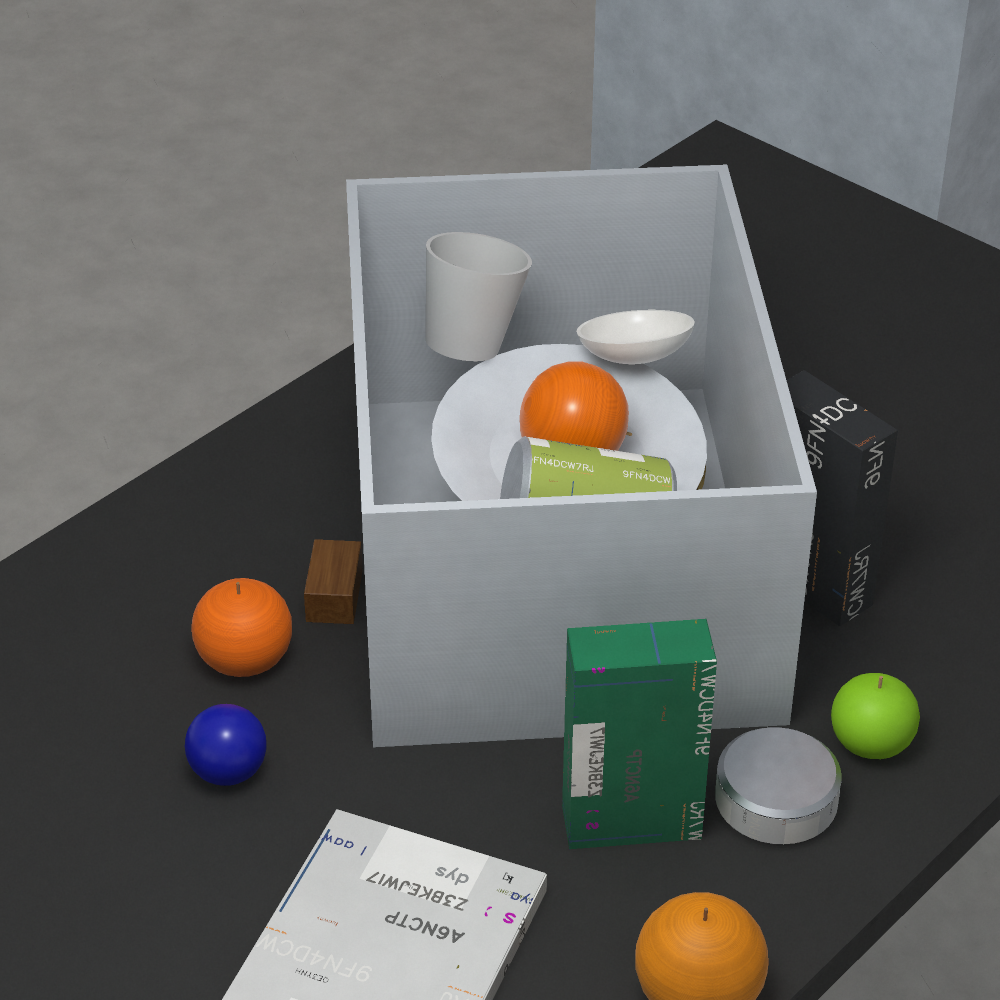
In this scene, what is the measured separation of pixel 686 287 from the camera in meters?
1.92

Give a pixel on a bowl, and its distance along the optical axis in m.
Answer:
(636,335), 1.821 m

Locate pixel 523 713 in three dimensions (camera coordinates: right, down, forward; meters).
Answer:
(0.017, 0.151, 1.669)

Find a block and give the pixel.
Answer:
(333,581)

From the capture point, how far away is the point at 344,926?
1534 mm

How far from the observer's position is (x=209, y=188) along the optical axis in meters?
3.56

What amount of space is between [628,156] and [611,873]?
1.94 m

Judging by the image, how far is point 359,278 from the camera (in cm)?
173.9

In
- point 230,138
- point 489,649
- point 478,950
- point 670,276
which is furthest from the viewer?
point 230,138

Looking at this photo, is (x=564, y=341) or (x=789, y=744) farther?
(x=564, y=341)

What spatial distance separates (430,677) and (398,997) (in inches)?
9.54

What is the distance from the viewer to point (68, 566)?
1825 mm

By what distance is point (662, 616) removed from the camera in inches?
63.67

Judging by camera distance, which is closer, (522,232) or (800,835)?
(800,835)

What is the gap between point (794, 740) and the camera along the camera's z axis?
5.372 feet

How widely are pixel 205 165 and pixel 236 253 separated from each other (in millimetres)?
245

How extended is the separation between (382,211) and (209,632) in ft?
1.24

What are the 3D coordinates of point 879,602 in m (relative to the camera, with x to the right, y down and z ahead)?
(0.289, 0.078, 1.796)

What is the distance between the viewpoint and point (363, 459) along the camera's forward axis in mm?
1579
